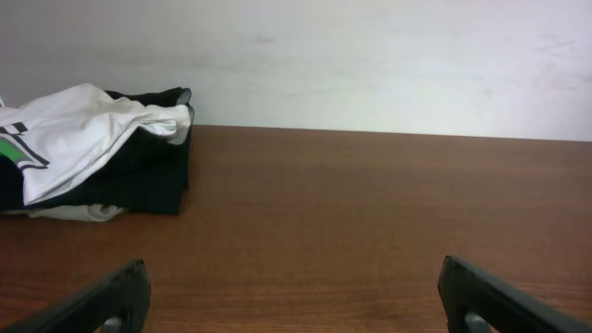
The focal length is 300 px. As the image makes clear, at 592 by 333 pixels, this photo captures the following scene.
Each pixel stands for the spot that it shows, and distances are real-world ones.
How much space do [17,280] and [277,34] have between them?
489 millimetres

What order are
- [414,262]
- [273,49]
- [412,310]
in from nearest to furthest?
[412,310], [414,262], [273,49]

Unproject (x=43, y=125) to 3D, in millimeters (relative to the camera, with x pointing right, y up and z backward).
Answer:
(-333, 55, -389)

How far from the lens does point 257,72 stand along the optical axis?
57.4 centimetres

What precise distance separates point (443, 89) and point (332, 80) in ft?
0.731

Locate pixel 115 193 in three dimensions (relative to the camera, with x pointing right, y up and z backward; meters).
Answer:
(-0.215, -0.031, -0.351)

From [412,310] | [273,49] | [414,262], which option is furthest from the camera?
[273,49]

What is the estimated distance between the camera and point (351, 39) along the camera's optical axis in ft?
1.795

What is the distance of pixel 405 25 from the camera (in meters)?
0.536

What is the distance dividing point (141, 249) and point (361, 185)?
303 millimetres

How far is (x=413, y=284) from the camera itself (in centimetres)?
30.2

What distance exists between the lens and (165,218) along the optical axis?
1.197ft

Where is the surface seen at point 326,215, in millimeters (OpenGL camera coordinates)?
(38, -63, -388)

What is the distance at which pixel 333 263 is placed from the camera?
1.051 ft

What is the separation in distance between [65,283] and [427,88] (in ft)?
2.064

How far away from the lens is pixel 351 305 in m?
0.277

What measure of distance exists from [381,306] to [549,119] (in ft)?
2.038

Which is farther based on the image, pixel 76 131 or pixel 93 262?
pixel 76 131

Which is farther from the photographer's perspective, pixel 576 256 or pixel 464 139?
pixel 464 139

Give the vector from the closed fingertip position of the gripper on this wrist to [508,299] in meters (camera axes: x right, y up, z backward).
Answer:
(0.048, 0.004, 0.029)

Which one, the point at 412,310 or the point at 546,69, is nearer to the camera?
the point at 412,310

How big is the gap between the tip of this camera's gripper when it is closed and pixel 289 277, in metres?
0.219

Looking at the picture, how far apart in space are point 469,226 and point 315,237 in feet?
0.666

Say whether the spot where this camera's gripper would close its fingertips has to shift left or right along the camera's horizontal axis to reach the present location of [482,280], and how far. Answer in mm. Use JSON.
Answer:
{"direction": "right", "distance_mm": 48}

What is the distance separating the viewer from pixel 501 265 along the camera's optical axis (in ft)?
1.081

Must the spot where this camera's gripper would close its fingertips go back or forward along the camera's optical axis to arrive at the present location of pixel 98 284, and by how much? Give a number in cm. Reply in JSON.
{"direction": "back", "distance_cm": 2.1}

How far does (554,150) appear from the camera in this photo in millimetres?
609
